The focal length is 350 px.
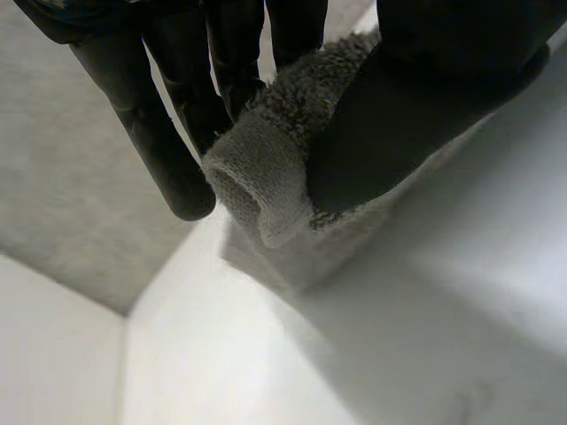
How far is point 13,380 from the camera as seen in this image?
35.6 cm

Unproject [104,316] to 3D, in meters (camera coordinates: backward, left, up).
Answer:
(-0.593, 0.308, -0.174)

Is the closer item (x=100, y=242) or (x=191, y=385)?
(x=191, y=385)

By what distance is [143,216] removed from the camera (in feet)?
2.063

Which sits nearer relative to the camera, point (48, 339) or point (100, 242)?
point (48, 339)

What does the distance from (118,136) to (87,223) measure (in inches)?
6.27

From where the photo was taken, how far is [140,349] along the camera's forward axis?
0.481 m

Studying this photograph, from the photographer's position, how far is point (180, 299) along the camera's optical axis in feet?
1.571

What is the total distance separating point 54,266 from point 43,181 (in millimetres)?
145

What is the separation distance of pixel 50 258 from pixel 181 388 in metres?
0.403

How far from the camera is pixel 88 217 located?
1.954 feet

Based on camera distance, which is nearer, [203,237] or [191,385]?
[191,385]

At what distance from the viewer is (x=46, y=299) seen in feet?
1.715

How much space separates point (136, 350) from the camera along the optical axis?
19.33 inches

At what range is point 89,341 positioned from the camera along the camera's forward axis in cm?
49.7

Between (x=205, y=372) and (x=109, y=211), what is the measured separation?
0.401 meters

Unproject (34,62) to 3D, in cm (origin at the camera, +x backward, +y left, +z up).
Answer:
(-52.5, 38.2, 23.4)
